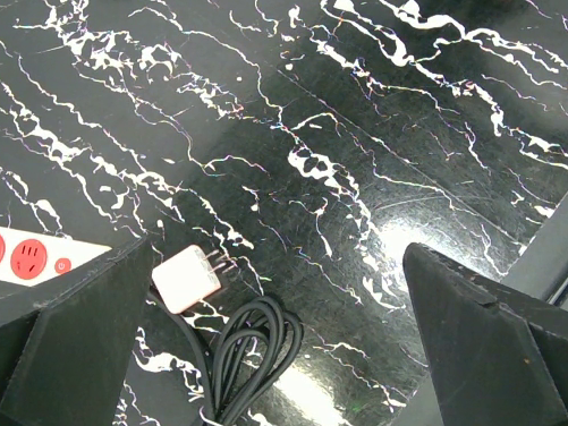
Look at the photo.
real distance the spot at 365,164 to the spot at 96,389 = 310 millimetres.
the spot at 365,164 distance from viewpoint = 383 millimetres.
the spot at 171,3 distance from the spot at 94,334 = 421 millimetres.
